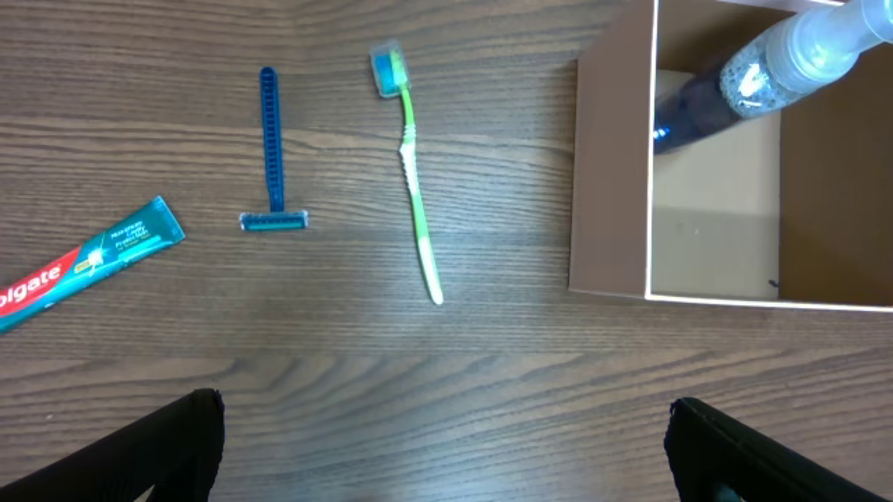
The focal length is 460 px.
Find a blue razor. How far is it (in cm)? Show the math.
Pixel: (276, 221)
Opposite edges: (274, 69), (274, 229)
Apparent span = 229 − 69 = 160 px
True span ≈ 11.3 cm
Distance = focal length × true span / apparent span = 460 × 11.3 / 160 = 32.5 cm
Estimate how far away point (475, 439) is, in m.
0.33
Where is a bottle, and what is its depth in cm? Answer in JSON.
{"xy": [804, 53], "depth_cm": 23.7}
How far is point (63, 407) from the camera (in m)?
0.29
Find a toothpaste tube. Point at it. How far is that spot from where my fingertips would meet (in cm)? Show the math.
Where the fingertips would meet: at (443, 412), depth ≈ 9.5 cm
Toothpaste tube: at (147, 232), depth ≈ 29.4 cm
Ahead = object depth − fingertip depth = 29.4 − 9.5 = 19.9 cm
Right of the fingertips ≈ -19.5 cm
Down from the fingertips ≈ -4.7 cm
Distance = √(ahead² + right² + down²) = √(19.9² + (-19.5)² + (-4.7)²) = 28.3 cm
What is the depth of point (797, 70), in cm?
24.0
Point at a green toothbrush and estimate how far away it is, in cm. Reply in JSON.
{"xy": [388, 63], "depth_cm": 32.1}
